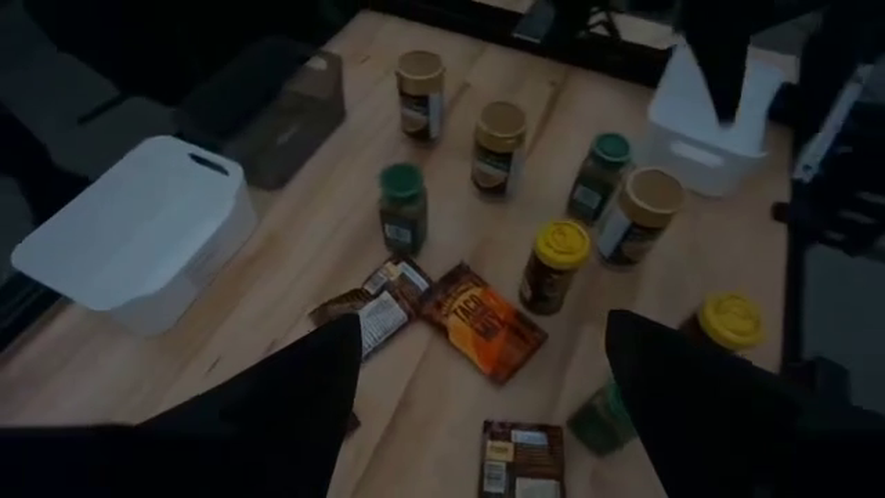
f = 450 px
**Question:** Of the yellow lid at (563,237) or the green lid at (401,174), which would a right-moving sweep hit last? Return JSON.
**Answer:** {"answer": "the yellow lid"}

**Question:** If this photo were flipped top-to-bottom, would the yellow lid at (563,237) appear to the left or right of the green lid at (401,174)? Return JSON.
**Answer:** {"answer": "right"}

